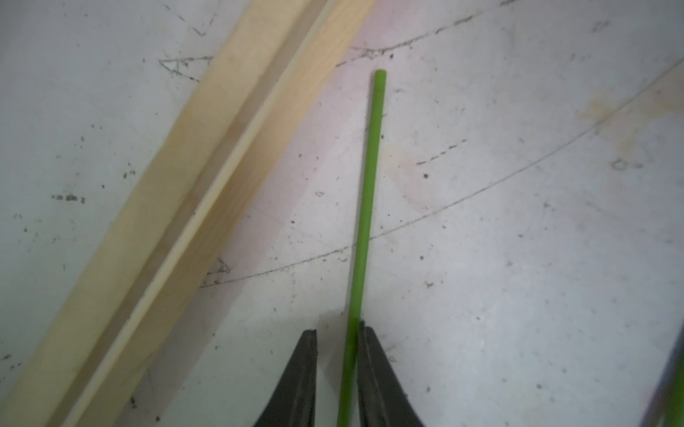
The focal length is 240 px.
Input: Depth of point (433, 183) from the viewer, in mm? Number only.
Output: 98
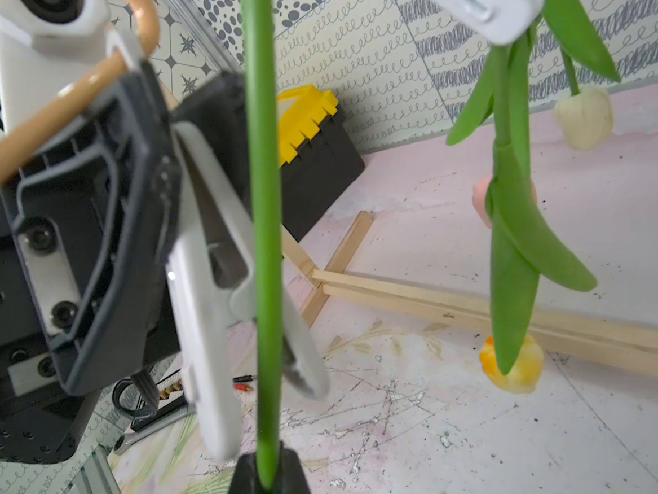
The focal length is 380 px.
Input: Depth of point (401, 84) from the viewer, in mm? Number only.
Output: 683
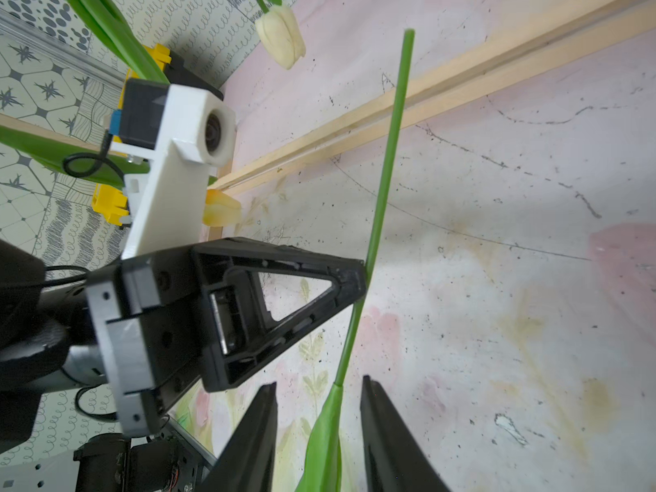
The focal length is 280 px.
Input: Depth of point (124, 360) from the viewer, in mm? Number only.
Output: 101
